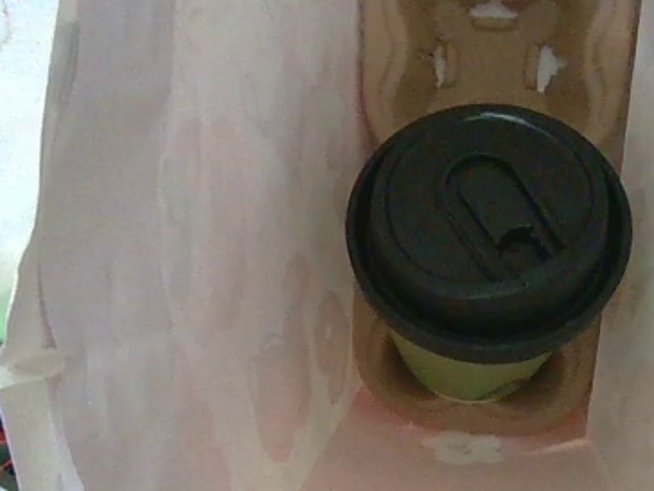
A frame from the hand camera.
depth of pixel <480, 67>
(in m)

Approximately 0.330 m.

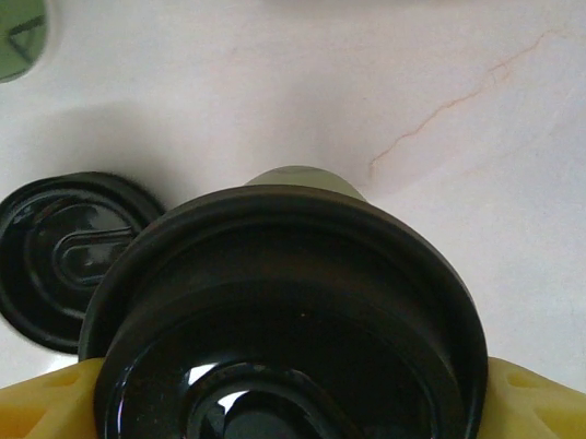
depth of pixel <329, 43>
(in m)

Approximately 0.216 m.

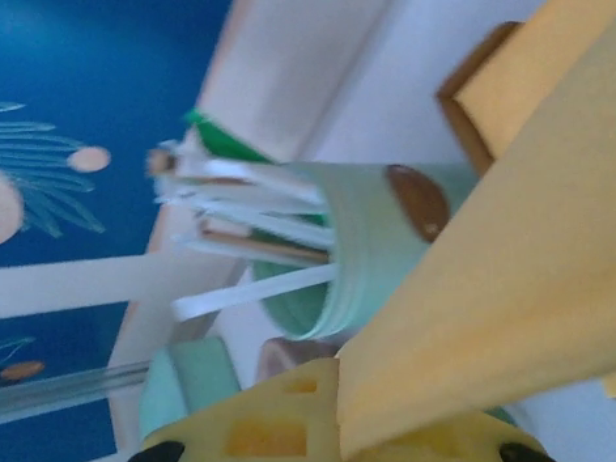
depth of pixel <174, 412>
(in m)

Approximately 0.761 m.

